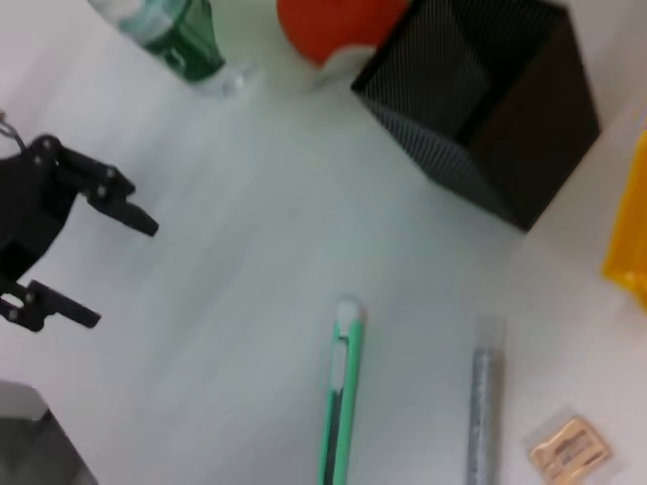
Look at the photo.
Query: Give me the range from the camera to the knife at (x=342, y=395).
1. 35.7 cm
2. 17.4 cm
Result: 1
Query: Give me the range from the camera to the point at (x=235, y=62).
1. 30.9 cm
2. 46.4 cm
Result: 2
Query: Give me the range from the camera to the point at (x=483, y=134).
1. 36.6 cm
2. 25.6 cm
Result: 2
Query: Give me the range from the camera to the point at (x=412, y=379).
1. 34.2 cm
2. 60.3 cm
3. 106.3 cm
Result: 1
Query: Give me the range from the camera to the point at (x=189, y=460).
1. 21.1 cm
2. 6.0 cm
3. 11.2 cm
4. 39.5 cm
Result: 4
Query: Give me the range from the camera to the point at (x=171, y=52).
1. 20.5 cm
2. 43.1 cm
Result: 2
